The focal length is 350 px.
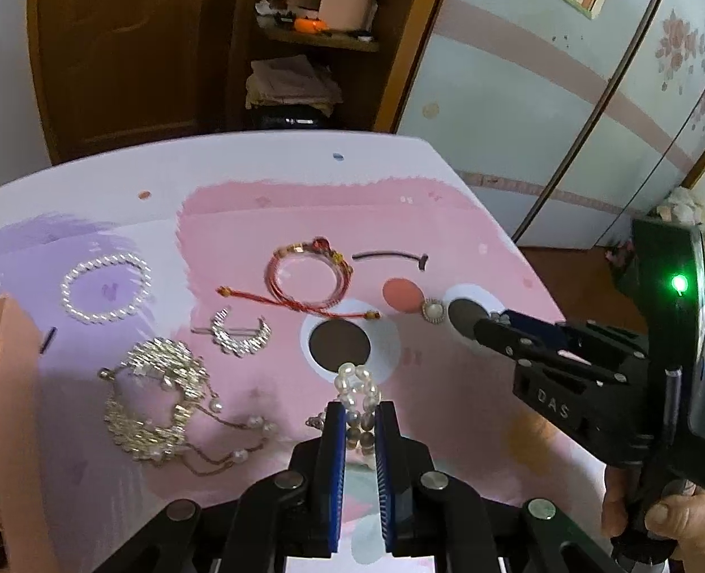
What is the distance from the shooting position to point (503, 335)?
20.6 centimetres

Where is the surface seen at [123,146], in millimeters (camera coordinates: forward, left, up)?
(1214, 1005, 651)

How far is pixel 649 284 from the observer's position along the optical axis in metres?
0.101

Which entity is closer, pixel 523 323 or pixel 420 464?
pixel 420 464

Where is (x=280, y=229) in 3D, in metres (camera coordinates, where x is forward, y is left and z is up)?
(0.285, 0.060, 0.048)

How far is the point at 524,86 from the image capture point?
32.89 inches

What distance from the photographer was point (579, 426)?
120 millimetres

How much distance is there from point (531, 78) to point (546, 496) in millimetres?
1077

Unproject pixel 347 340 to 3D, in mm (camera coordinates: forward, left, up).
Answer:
(231, 3, -36)

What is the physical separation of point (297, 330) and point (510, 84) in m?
1.001

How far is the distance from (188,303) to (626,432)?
25.9 cm

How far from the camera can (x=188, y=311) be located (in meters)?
0.216

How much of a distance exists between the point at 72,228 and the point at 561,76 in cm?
123.3

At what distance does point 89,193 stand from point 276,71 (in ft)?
3.292

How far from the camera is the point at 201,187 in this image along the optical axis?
30.2cm

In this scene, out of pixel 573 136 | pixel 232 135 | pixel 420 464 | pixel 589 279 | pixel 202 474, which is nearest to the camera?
pixel 420 464

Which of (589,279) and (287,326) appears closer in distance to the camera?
(287,326)

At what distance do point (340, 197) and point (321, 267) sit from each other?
0.097 meters

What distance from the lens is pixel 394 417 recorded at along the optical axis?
4.19 inches

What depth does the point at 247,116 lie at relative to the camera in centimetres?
131.6

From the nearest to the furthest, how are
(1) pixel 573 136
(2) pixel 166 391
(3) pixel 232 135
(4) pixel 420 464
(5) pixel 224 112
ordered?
1. (4) pixel 420 464
2. (2) pixel 166 391
3. (3) pixel 232 135
4. (1) pixel 573 136
5. (5) pixel 224 112

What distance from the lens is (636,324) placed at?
1.498 metres
